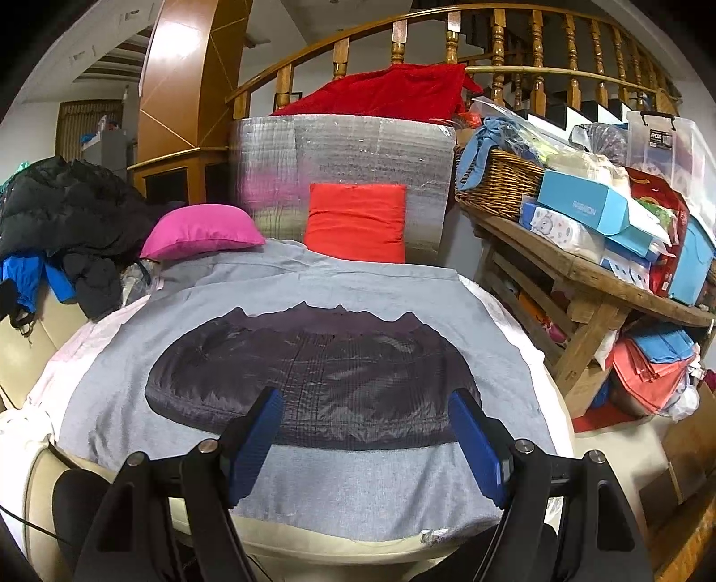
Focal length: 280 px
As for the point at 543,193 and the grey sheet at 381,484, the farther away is the point at 543,193.
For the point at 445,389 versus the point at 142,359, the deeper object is the point at 142,359.
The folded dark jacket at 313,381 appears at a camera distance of thirty-seven centimetres.
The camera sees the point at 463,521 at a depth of twenty-eight centimetres.
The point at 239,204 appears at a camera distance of one hundred fourteen centimetres.
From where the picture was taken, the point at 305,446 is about thirty-four centimetres away.
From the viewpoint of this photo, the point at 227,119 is ninety-four centimetres away.
